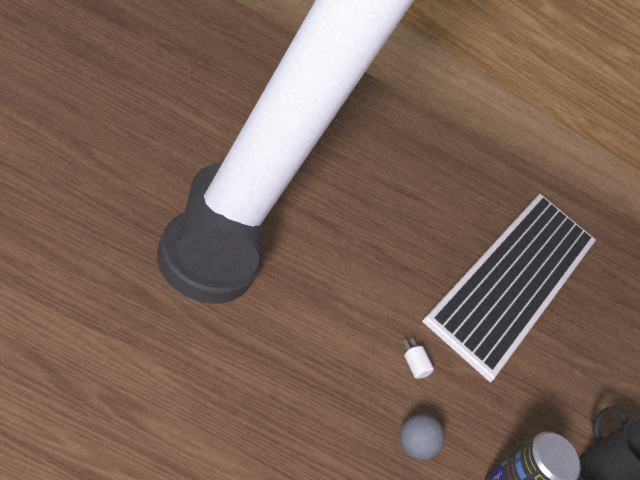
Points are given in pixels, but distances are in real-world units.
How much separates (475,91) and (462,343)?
2.033 meters

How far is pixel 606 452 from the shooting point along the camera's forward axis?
1.038 m

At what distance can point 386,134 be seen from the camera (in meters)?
1.383

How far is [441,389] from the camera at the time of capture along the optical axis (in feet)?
3.536

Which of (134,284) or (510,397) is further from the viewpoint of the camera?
(510,397)

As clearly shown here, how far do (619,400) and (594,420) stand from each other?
0.116 meters

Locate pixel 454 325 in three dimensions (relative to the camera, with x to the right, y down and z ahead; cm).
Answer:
(19.7, 12.5, 113.7)

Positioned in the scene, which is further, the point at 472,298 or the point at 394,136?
the point at 394,136

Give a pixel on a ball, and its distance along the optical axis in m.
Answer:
(422, 437), 0.955 m

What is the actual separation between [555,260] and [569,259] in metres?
0.035

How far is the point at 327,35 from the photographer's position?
2.417ft

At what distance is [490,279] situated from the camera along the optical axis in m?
1.227

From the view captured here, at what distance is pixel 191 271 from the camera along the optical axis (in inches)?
38.79

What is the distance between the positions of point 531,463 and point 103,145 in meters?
0.721

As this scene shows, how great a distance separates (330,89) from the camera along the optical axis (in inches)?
30.60

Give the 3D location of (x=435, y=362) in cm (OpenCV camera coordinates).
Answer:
(16.4, 17.4, 110.3)

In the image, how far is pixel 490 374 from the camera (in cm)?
111.0

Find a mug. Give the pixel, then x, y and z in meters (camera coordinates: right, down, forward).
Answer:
(613, 450), at (0.389, 0.279, 1.027)

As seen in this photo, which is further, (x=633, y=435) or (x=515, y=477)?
(x=633, y=435)
